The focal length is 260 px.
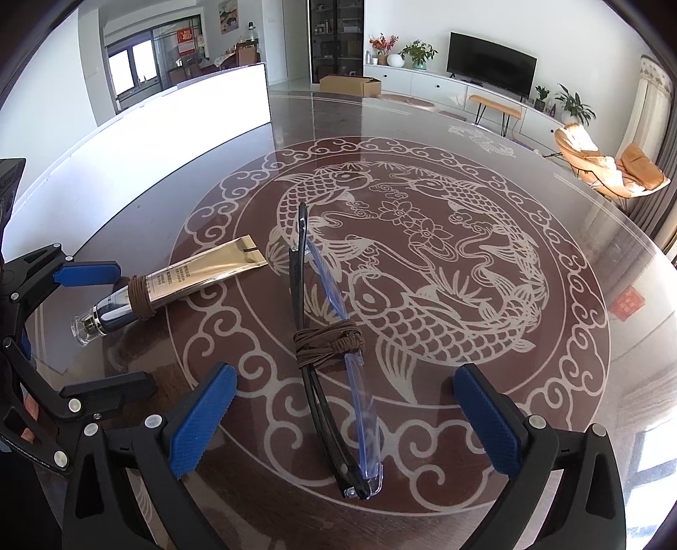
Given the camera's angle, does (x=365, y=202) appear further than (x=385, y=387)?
Yes

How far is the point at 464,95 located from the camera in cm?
178.4

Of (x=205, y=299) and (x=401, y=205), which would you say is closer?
(x=205, y=299)

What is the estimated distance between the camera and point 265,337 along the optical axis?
10.2 cm

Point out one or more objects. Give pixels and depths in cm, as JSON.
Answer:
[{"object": "round dark table", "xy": [465, 253], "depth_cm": 13.0}]

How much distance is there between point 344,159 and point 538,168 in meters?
0.244

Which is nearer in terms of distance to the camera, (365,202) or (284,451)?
(284,451)

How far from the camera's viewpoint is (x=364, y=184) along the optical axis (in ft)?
0.555

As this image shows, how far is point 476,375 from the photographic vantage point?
0.080 meters

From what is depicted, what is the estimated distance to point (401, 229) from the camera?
140 millimetres

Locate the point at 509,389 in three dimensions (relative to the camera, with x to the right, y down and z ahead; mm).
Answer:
(68, 40, 86)

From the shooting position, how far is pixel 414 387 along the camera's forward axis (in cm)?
9.0

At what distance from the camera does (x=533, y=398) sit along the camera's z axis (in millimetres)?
82

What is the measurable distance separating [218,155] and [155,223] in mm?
107

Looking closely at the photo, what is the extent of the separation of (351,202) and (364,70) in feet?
10.469

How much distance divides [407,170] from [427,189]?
0.029m

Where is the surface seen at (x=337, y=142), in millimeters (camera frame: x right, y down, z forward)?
(-5, -141, 218)

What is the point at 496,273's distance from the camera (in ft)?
0.401
